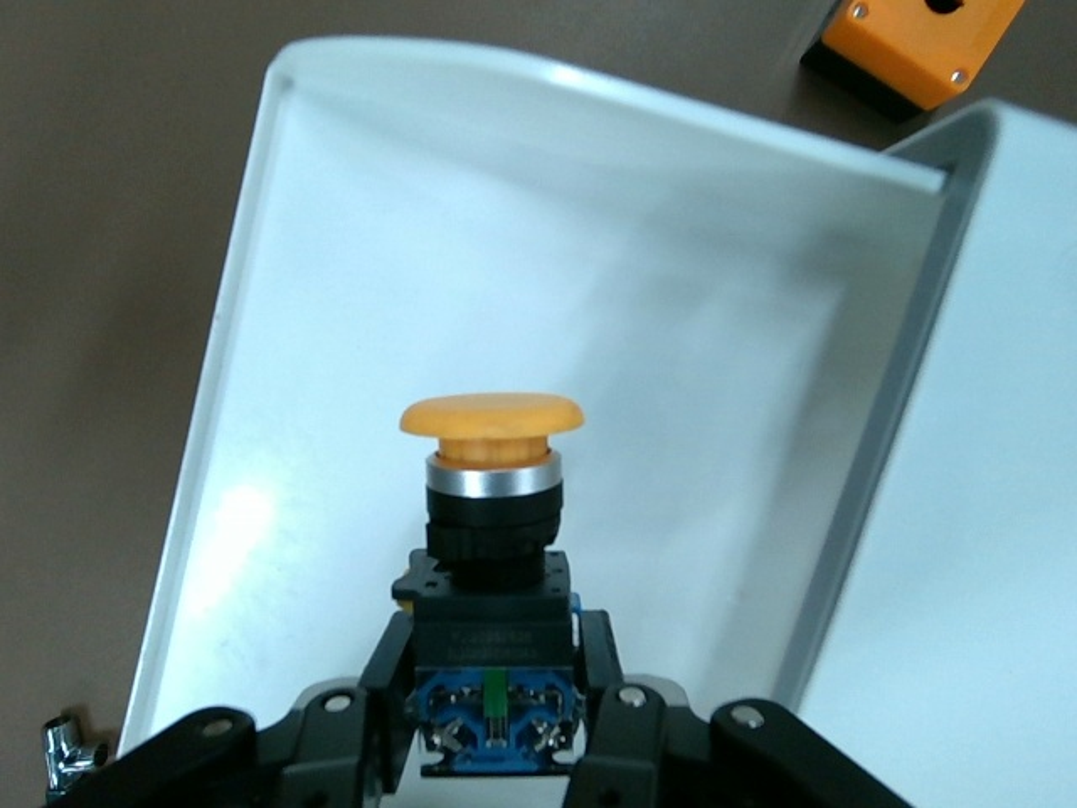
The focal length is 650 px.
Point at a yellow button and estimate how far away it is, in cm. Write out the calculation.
Position in the image: (483, 430)
Edge pixels: (406, 431), (561, 431)
Apparent span = 561 − 406 = 155 px
Real span ≈ 3.4 cm
Depth = focal length × real span / apparent span = 650 × 3.4 / 155 = 14.3 cm
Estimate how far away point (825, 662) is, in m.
0.169
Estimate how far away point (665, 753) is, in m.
0.105
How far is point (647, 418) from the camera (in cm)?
25.8
